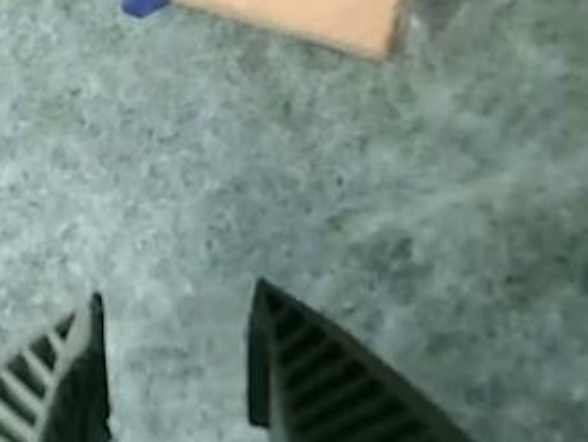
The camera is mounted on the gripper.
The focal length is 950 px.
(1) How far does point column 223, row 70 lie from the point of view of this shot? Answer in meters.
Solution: 0.147 m
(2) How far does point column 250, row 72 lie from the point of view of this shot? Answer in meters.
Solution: 0.145 m
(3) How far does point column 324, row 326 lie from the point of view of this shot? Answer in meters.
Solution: 0.122 m
